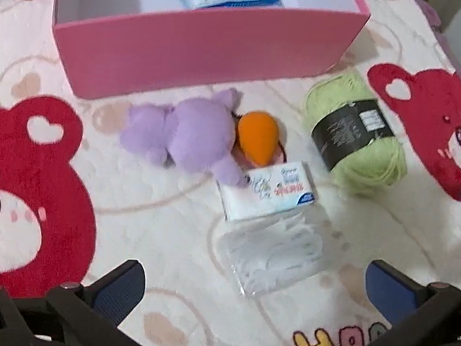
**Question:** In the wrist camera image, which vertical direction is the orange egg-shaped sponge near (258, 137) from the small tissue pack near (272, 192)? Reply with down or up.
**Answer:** Up.

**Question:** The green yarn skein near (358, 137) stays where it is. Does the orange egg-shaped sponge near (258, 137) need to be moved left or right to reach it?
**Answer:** Right.

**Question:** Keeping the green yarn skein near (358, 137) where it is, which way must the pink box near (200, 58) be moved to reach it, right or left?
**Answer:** Right.

